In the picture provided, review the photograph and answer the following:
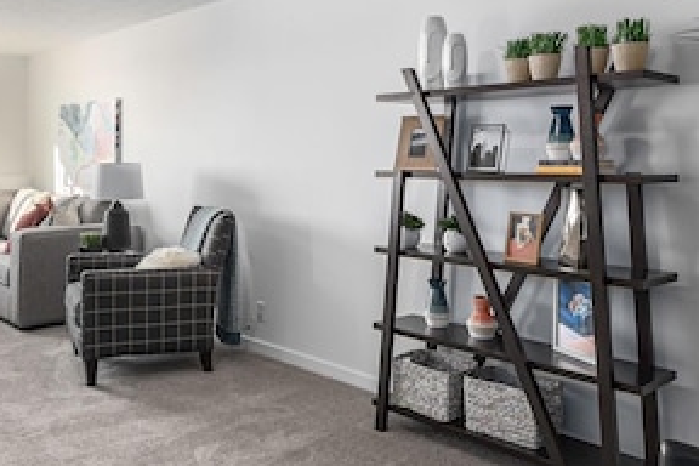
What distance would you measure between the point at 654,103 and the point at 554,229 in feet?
2.12

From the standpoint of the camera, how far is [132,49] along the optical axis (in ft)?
18.1

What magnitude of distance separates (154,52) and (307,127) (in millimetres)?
1900

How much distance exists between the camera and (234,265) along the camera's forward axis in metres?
4.48

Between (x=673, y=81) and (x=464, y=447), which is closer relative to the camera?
(x=673, y=81)

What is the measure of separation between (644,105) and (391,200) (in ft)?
4.01

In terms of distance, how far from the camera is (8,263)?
16.4ft

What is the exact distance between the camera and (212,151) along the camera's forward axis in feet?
15.9

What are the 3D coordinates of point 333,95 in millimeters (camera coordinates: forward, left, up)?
(3966, 108, 795)

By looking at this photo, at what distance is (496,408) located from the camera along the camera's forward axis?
121 inches

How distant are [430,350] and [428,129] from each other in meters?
1.13

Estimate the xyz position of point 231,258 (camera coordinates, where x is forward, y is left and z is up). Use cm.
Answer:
(447, 78, -15)

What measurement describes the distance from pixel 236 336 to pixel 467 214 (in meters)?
2.15

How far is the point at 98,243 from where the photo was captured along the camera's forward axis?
4.89 meters

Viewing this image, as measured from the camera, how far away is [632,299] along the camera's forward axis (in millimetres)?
2943

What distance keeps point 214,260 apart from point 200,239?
241 mm

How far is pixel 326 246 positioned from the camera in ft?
13.5

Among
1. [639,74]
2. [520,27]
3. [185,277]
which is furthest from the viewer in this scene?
[185,277]

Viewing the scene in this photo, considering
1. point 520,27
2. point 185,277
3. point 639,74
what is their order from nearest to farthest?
point 639,74 < point 520,27 < point 185,277

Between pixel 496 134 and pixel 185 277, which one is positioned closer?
pixel 496 134

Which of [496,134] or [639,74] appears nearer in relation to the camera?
[639,74]

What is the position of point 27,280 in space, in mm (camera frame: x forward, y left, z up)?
(4864, 2350, -342)

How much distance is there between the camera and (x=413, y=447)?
3201 millimetres
